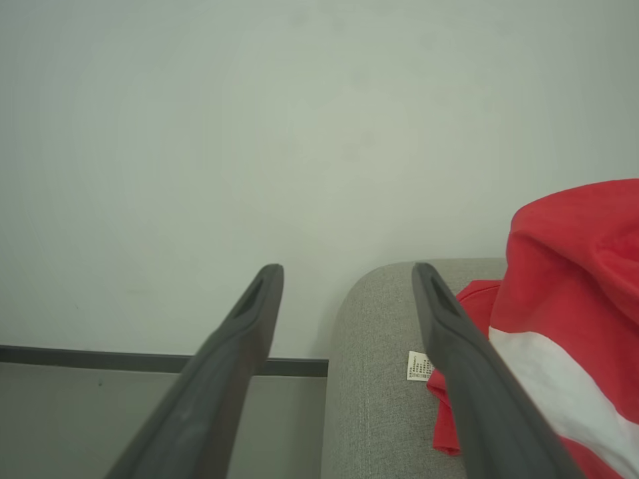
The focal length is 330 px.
> For the spot at (236, 56) and the clothing at (633, 285), which is farther from the camera?
the spot at (236, 56)
> How far from the camera would you say the spot at (94, 257) is?
57.4 centimeters
> Compare the depth of the spot at (74, 302) and the spot at (456, 259). Which is farther?
the spot at (74, 302)
> The spot at (76, 338) is how far from the camera?
68.1 centimeters
> Estimate the camera's range to the spot at (570, 389).
12.1 centimeters
> Say the depth of the spot at (379, 288).
38.2 centimeters
> how far is it the spot at (76, 338) to the spot at (379, 288)
64.9 centimeters
